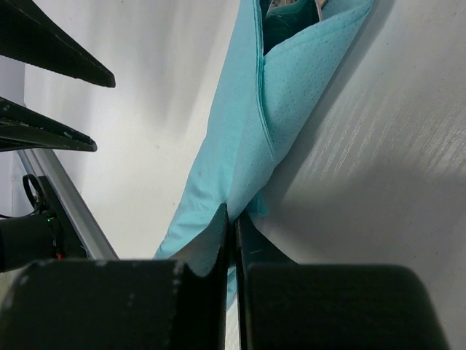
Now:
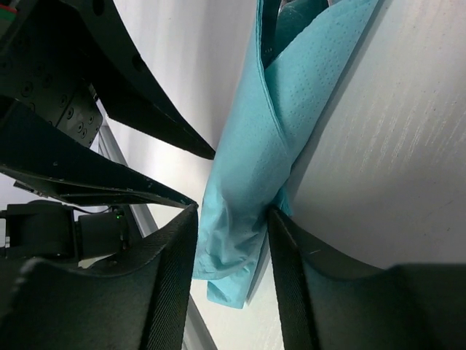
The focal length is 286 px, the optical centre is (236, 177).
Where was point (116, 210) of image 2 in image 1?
[46, 211]
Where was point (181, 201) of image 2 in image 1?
moved
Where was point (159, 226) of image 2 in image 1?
[104, 230]
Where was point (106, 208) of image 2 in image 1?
[31, 209]
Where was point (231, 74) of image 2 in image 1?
[203, 78]
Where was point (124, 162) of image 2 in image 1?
[52, 157]
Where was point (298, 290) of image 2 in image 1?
on the gripper
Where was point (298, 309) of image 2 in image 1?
on the gripper
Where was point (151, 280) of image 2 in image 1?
on the gripper
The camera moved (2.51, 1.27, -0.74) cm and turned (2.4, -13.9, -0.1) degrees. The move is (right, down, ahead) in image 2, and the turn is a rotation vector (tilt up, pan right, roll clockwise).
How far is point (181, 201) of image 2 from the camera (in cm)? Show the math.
Match in image 1: it moved, so can't triangulate
Depth by eye ≈ 18.6 cm
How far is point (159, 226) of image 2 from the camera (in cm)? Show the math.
Match in image 1: (104, 230)
Lens distortion: small
Corrected for the turn = (104, 230) rotated by (-2.4, 13.9, 0.1) degrees = (180, 238)
Parallax in x = 180 − 159 = 21 px
Pixels from centre = 180 − 236 = -56 px
Depth = (focal length × move right − pixels from centre × move ahead) ÷ parallax = (286 × 2.51 − (-56) × (-0.74)) ÷ 21 = (717.86 − 41.44) ÷ 21 = 676.42 ÷ 21 = 32.2 cm
